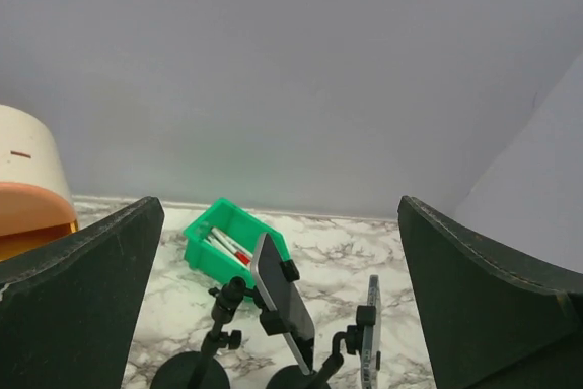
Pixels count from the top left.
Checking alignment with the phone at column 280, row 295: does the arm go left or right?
left
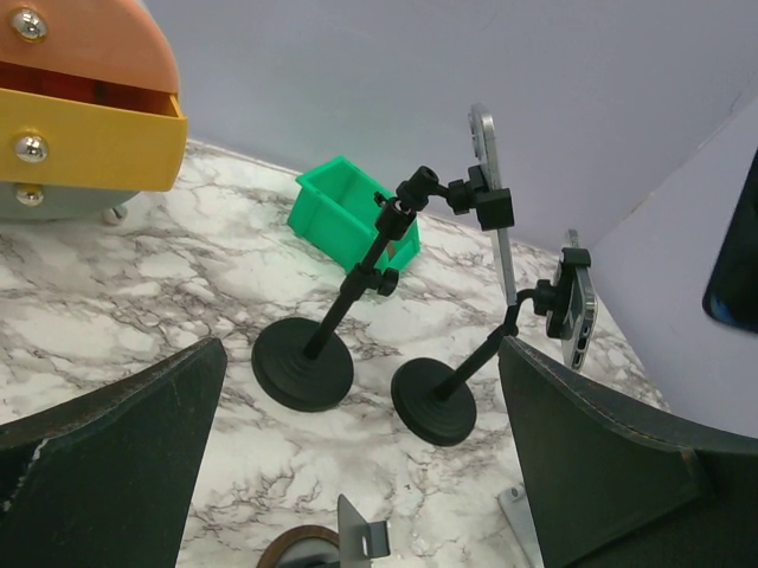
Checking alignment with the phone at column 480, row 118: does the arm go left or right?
right
